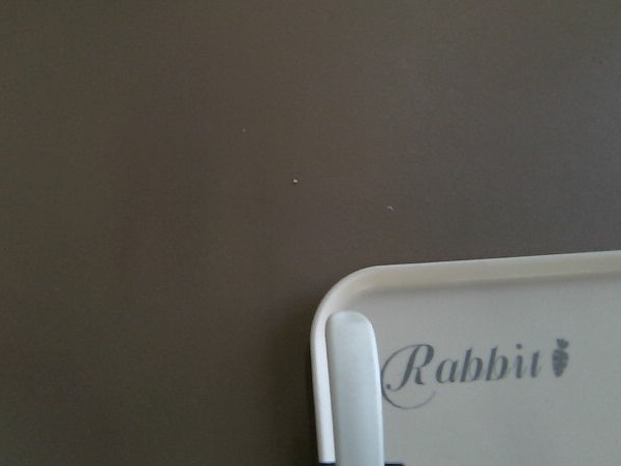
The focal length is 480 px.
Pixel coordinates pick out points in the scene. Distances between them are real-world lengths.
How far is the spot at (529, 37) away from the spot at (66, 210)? 28 centimetres
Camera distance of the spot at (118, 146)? 27 centimetres
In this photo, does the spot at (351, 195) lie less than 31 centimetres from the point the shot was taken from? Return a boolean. True
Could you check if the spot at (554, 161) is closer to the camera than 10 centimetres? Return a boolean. False
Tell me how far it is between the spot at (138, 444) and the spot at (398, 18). 27 centimetres
